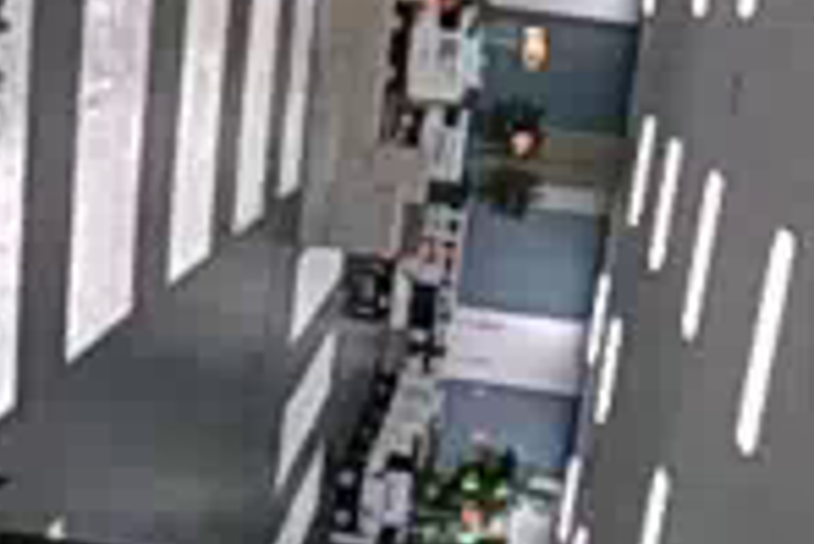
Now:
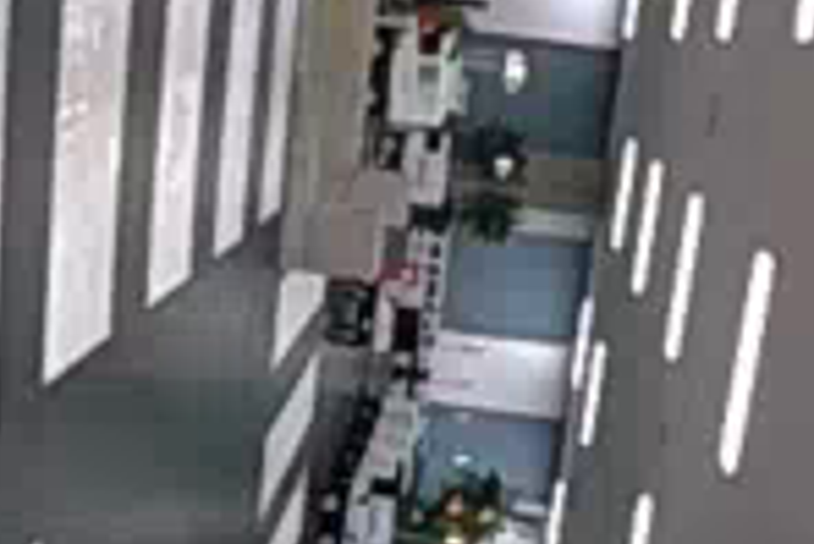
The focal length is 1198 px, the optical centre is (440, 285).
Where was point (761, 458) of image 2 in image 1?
[779, 438]
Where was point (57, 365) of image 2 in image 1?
[80, 342]
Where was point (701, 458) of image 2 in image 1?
[718, 437]
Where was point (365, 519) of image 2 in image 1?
[381, 494]
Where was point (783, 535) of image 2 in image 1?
[801, 516]
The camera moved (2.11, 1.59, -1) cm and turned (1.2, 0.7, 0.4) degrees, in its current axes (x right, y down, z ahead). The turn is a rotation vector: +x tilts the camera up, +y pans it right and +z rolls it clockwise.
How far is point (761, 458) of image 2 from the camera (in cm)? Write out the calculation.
In image 1: (779, 438)
Lens distortion: small
Corrected for the turn = (779, 438) rotated by (-1.2, -0.7, -0.4) degrees = (765, 461)
Shift in x = 765 - 761 = 4 px, too small to triangulate
Depth: about 607.7 cm
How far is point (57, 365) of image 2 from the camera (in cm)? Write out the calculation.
In image 1: (80, 342)
Lens distortion: small
Corrected for the turn = (80, 342) rotated by (-1.2, -0.7, -0.4) degrees = (64, 370)
Shift in x = 64 - 57 = 7 px, too small to triangulate
Depth: about 331.6 cm
